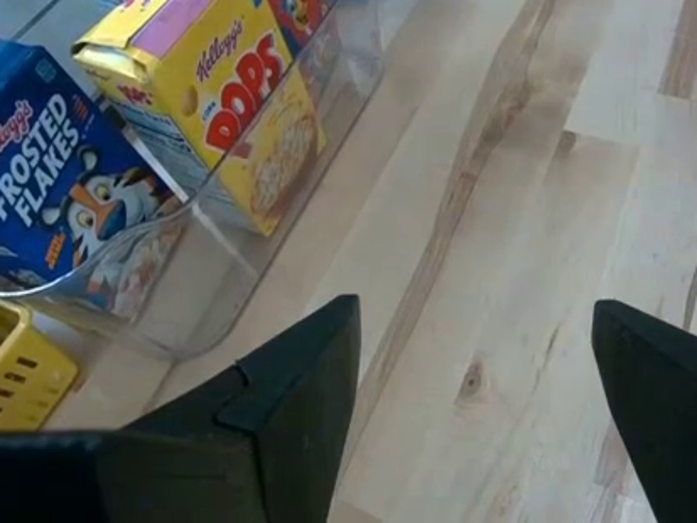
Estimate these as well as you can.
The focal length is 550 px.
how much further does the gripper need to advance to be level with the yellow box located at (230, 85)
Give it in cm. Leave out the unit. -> 14.7
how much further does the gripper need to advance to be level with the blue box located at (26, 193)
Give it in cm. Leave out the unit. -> 11.0
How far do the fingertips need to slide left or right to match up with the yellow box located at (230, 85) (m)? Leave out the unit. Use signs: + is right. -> -0.097
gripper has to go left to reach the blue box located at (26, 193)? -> Yes
